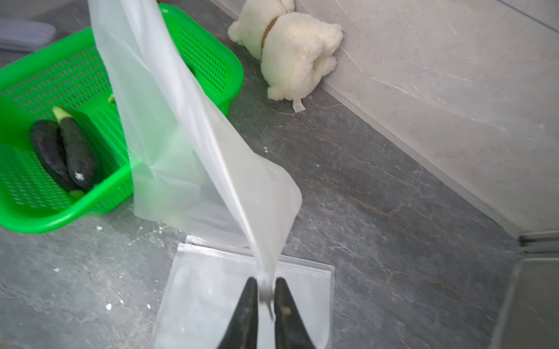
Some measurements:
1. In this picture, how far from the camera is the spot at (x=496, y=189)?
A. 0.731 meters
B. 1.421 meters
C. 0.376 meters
C
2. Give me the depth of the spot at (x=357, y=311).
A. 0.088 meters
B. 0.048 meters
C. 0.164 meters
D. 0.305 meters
D
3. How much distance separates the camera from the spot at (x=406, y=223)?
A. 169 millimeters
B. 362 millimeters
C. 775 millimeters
B
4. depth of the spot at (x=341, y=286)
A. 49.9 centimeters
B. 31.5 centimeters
B
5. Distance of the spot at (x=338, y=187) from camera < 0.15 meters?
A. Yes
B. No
B
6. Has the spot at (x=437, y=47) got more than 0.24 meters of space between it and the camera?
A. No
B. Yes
B
